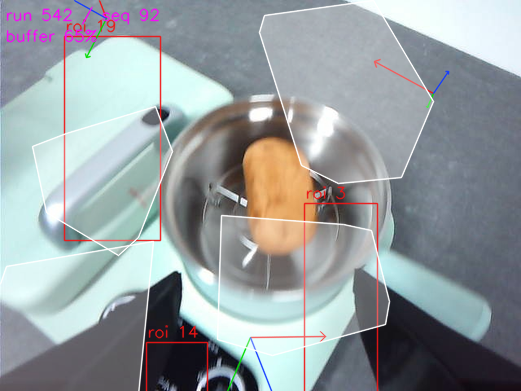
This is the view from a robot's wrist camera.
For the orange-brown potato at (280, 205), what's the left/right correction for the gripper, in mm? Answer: 8 right
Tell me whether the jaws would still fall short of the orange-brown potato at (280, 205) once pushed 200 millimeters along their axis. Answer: No
